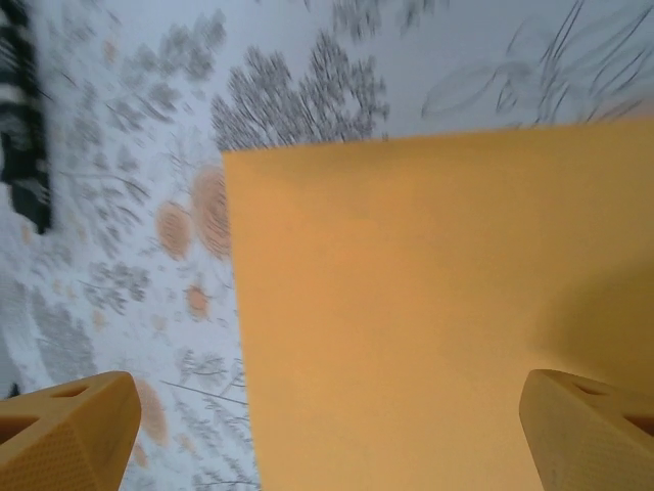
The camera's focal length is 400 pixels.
From this vantage point, how far off is the spot at x=324, y=255?
1) 14 cm 2) 22 cm 3) 9 cm
Answer:
1
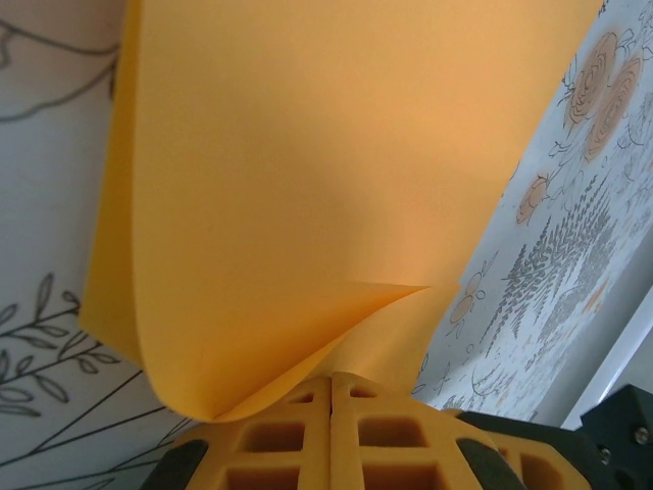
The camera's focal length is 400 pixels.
From this vantage point, how far off is the spot at x=644, y=265?
1) 9 cm 2) 31 cm 3) 17 cm 4) 56 cm
Answer:
4
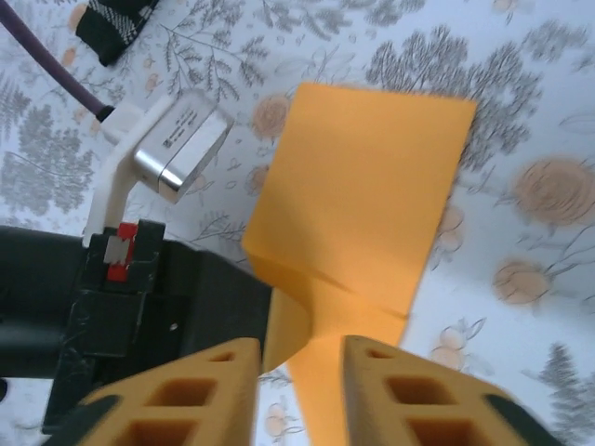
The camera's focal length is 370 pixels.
From this vantage point, how far off is the spot at x=54, y=163?
1) 16 cm 2) 8 cm 3) 33 cm
Answer:
3
